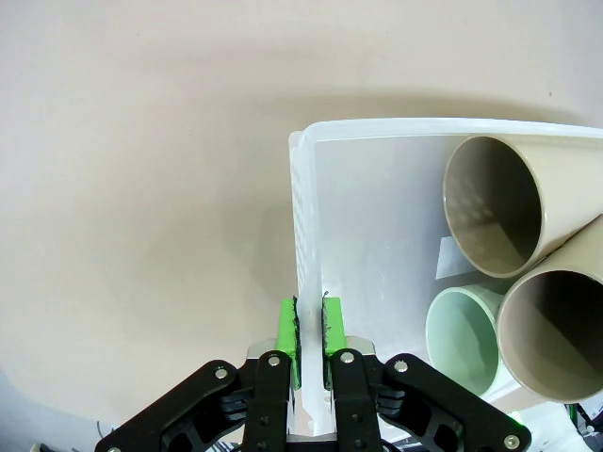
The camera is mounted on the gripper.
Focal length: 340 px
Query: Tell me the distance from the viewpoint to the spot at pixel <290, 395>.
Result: Estimated at 96 mm.
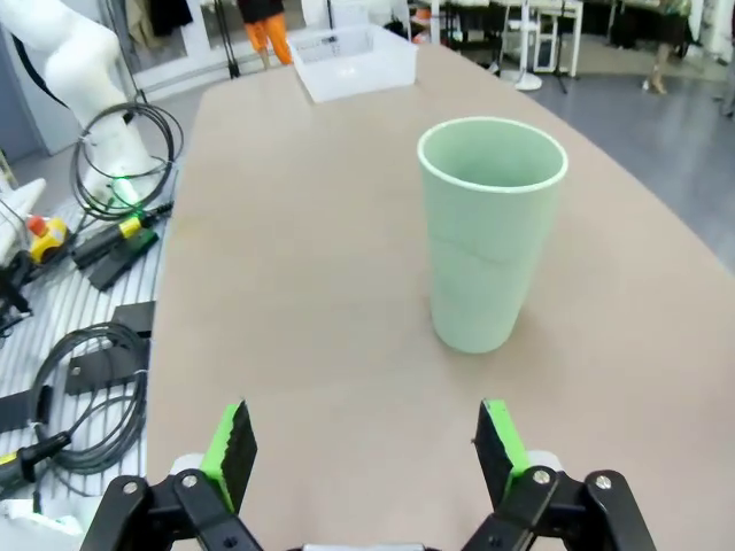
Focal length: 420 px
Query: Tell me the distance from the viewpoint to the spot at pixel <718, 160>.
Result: Estimated at 1999 mm.
